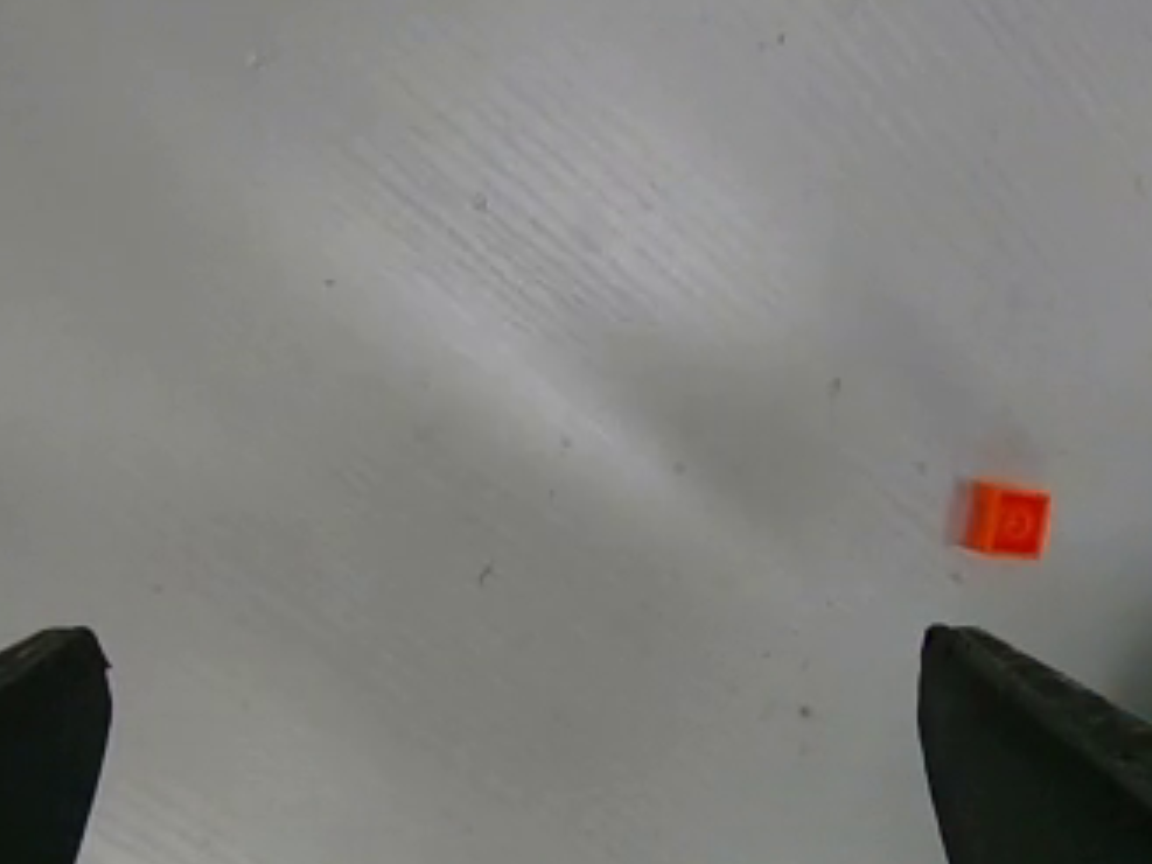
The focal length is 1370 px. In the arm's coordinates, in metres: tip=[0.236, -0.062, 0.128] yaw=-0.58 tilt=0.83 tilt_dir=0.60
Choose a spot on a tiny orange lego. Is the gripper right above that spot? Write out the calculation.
Tiny orange lego: pixel (1010, 522)
Spot straight below the gripper: (285, 516)
Error right in the image ≈ 0.165 m
Error up in the image ≈ -0.011 m
Image right, in the arm's axes = (cos(yaw), sin(yaw)) = (cos(-0.58), sin(-0.58)) = (0.836, -0.548)
Image up, in the arm's axes = (-sin(yaw), cos(yaw)) = (0.548, 0.836)
Move = error right · image right + error up · image up = 0.165 · (0.836, -0.548) + (-0.011) · (0.548, 0.836) = (0.132, -0.100) m
Target = tip + move = (0.236, -0.062) + (0.132, -0.100) = (0.368, -0.162) m
Distance to move = √(0.132² + (-0.100)²) = 0.166 m
Lined up (within 0.02 m)? 0.166 ≥ 0.02, so no
